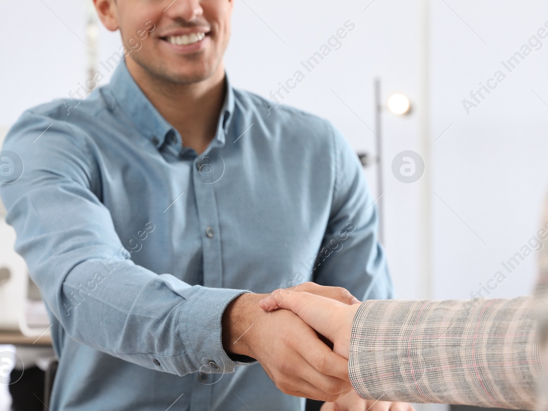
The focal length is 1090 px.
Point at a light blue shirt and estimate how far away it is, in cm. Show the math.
Position in the image: (178, 243)
Edge pixels: (30, 272), (374, 204)
Size in the image = √((374 − 30)² + (272 − 204)²) = 351 px
Actual size ≈ 47.3 cm
Depth = focal length × actual size / size in the image = 1090 × 47.3 / 351 = 146.9 cm
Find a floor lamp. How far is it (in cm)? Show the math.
Position in the image: (394, 108)
Edge pixels: (378, 240), (380, 80)
Size in the image = √((380 − 378)² + (240 − 80)²) = 160 px
Actual size ≈ 41.2 cm
Depth = focal length × actual size / size in the image = 1090 × 41.2 / 160 = 280.7 cm
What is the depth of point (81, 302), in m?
1.242
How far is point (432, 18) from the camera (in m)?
3.114
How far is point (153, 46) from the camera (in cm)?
151.5
